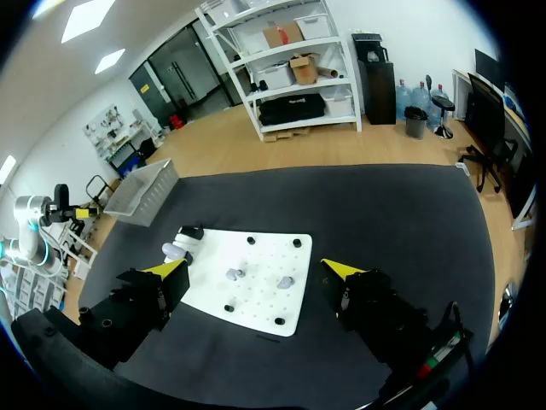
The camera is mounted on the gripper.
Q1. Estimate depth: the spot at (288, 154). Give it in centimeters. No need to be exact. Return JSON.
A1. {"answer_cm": 172}

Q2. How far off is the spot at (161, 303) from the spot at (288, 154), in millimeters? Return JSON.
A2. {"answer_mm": 1753}

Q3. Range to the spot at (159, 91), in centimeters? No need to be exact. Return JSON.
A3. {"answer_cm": 320}

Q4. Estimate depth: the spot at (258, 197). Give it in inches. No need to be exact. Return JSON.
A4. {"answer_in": 15}

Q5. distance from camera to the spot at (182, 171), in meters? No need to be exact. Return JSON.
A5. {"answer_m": 2.36}

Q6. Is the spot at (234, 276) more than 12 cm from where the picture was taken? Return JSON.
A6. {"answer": true}

